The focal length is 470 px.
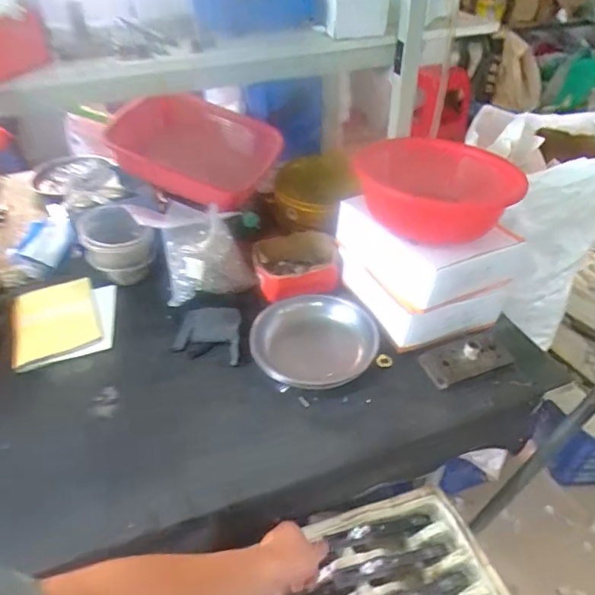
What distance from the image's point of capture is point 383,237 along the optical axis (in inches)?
32.55

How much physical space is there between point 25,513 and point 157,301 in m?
0.406

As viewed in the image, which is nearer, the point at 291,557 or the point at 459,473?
the point at 291,557

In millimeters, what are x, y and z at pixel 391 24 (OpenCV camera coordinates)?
(165, -479, 826)

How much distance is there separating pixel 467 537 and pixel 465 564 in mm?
39

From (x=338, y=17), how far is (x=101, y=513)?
2.850ft

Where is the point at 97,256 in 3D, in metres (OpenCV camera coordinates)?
(-0.370, -0.077, 0.871)

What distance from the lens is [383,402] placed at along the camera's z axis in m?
0.737

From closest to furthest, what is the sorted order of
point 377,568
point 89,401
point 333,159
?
point 377,568
point 89,401
point 333,159

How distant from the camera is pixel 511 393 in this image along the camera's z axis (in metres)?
0.728

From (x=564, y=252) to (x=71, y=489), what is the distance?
0.934m

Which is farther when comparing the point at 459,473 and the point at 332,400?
the point at 459,473

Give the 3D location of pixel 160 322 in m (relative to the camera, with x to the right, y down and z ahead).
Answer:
(-0.258, 0.048, 0.882)

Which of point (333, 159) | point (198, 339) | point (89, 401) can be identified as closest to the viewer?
point (89, 401)

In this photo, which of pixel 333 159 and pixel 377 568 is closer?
pixel 377 568

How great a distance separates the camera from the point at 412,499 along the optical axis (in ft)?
2.446

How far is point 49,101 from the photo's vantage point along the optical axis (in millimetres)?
642

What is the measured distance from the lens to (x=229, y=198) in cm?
100.1

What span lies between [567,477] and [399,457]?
0.881 m

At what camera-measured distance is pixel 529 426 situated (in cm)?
76.9

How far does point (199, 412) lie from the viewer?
0.731 m

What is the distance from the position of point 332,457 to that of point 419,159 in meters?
0.568

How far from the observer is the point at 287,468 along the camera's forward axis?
0.657 meters
